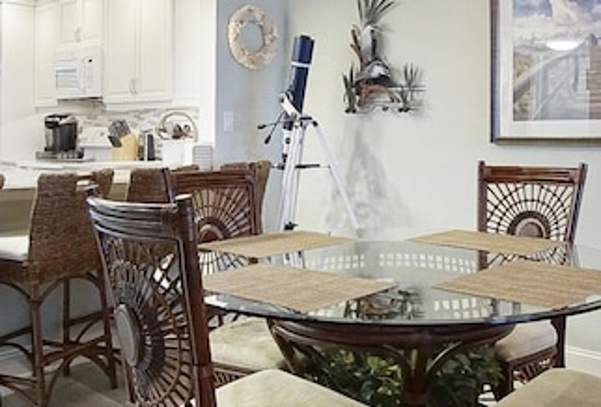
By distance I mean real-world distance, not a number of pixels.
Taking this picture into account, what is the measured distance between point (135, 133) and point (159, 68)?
2.81 feet

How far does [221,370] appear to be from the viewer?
212cm

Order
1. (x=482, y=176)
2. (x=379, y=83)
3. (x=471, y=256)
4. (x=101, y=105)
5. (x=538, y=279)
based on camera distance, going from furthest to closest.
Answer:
(x=101, y=105)
(x=379, y=83)
(x=482, y=176)
(x=471, y=256)
(x=538, y=279)

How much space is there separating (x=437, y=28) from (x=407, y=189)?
0.91m

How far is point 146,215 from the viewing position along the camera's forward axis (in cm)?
126

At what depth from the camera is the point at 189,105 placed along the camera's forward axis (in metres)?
4.44

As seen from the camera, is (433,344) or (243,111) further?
(243,111)

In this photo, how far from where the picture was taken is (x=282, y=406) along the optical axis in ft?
5.19

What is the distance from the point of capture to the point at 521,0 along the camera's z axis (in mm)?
3104

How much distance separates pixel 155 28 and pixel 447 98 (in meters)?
2.18

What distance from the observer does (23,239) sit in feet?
9.72

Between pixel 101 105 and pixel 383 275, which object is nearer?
pixel 383 275

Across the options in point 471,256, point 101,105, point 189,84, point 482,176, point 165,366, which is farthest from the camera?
point 101,105

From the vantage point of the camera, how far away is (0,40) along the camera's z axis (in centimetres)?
602

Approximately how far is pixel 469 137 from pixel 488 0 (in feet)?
2.33

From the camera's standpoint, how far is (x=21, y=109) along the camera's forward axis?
20.3ft

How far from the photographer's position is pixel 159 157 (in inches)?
194

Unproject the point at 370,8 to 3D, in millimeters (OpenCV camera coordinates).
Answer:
(406, -1131, 3773)

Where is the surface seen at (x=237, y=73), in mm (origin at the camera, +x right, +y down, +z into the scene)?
(-380, -814, 4196)

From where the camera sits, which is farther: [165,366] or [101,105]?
[101,105]

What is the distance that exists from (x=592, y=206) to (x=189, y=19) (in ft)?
8.97

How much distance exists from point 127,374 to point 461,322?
73 centimetres

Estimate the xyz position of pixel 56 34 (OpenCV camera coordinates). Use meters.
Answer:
(-2.01, -1.42, 5.79)
